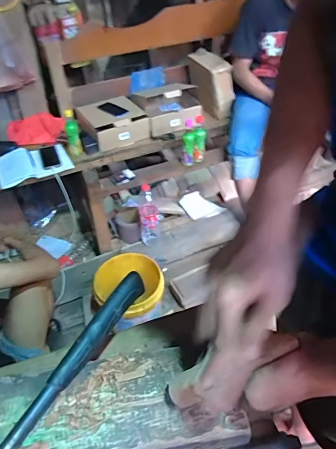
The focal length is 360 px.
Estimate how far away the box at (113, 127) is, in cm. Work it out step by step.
Opposite edges: (84, 130), (145, 113)
Real size ≈ 30.1 cm
Size in the image = sqrt((145 - 84)^2 + (130 - 113)^2) = 63 px
Distance = focal length * real size / size in the image = 360 * 30.1 / 63 = 172.0 cm
